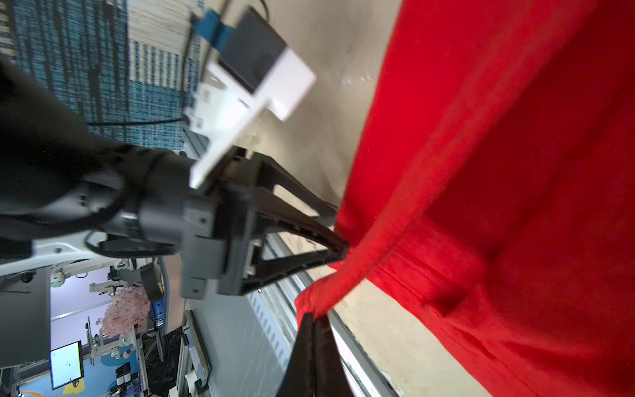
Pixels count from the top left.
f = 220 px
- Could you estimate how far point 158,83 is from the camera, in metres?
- Approx. 0.482 metres
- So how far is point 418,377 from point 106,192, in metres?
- Approx. 0.227 metres
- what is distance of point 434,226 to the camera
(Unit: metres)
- Approx. 0.137 metres
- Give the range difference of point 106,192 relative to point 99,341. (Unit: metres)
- Approx. -2.245 metres
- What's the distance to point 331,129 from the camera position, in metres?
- Approx. 0.198 metres
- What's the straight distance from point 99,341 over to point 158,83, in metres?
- Approx. 3.189 metres
